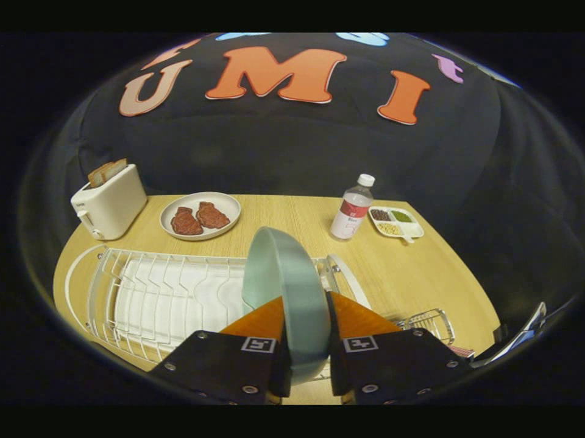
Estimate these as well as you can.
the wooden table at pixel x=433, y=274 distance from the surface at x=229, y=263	453 mm.
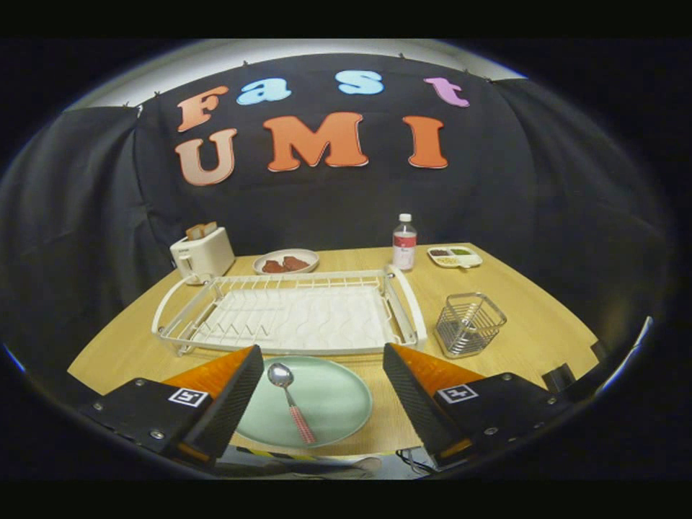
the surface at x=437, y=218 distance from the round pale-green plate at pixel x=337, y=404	784 mm.
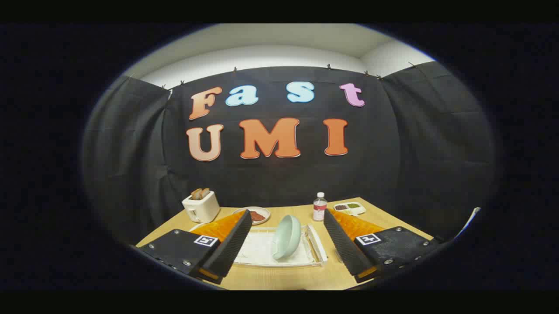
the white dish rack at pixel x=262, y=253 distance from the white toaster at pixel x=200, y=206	350 mm.
